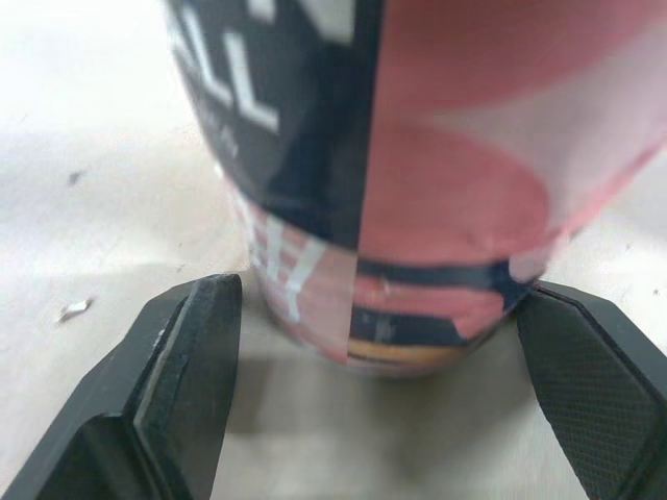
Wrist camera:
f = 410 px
| pixel x=188, y=316/pixel x=258, y=389 farther from lens | pixel x=258, y=389 |
| pixel x=620, y=222 z-depth (inches) | 4 |
| pixel x=578, y=328 distance from viewpoint (inches) | 3 |
| depth to pixel x=486, y=466 (inches) | 3 |
| pixel x=620, y=222 ↔ pixel x=220, y=420 distance (inches) | 5 |
| pixel x=361, y=320 observed depth (inches) | 3 |
| sensor-to-pixel x=220, y=420 distance (inches) | 3 |
| pixel x=486, y=466 ↔ pixel x=361, y=320 distance (inches) | 2 |
